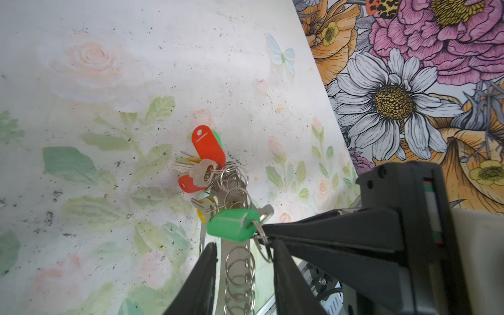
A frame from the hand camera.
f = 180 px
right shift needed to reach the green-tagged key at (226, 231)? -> No.
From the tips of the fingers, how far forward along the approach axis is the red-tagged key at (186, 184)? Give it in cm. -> 13.4 cm.
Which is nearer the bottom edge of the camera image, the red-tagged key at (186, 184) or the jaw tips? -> The jaw tips.
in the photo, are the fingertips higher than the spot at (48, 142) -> No.
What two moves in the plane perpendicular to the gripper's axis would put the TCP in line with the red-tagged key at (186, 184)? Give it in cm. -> 7.7 cm to the left / 5.6 cm down.
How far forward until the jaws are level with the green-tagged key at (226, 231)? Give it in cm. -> 2.2 cm.
